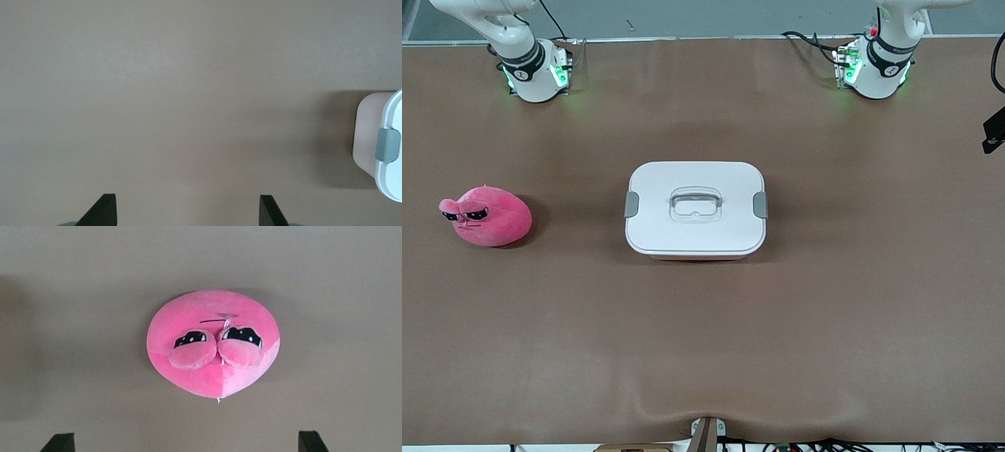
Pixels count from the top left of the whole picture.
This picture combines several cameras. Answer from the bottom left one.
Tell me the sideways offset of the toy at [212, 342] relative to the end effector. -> 13 millimetres right to line up with the toy at [212, 342].
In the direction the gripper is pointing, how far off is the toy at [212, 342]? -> 274 millimetres.
